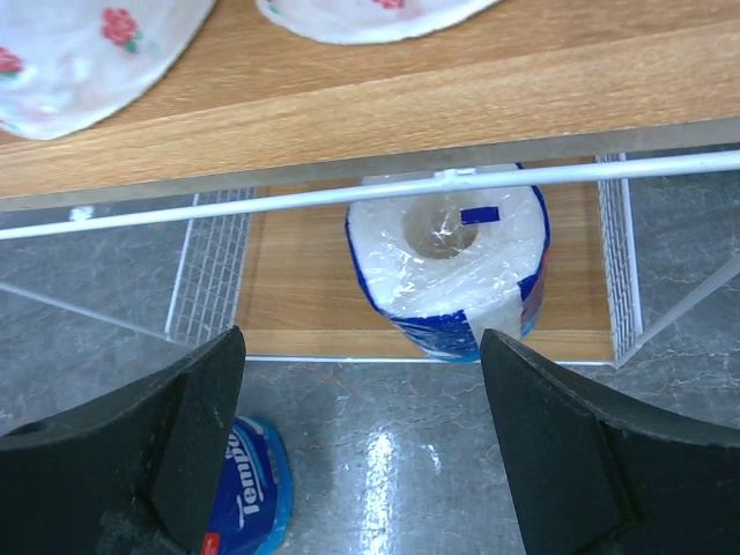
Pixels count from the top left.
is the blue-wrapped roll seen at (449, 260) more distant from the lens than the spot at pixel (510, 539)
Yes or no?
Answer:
No
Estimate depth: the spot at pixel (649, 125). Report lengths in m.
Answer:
Approximately 0.085 meters
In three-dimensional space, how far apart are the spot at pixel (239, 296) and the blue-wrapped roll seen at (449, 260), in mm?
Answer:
Approximately 227 millimeters
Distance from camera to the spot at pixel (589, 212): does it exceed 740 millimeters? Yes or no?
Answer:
No
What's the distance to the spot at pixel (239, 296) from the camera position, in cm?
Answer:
Approximately 39.1 centimeters
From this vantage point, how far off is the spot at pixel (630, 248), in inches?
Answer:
Approximately 9.5 inches
